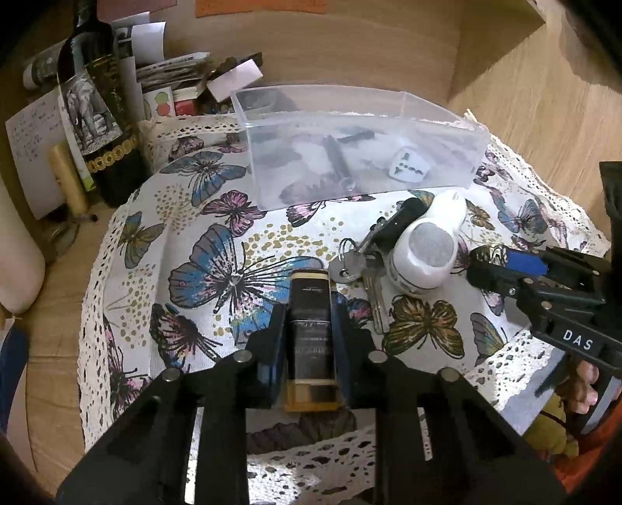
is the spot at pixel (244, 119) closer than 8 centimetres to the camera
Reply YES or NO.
NO.
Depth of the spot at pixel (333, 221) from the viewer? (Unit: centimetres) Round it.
It's roughly 18 centimetres from the lens.
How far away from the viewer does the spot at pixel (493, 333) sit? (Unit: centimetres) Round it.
It's 12 centimetres away.
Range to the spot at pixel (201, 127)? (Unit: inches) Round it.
It's 10 inches away.
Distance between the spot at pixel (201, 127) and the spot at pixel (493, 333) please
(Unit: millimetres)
The distance is about 357 millimetres.
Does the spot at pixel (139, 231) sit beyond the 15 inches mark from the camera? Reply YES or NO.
NO.
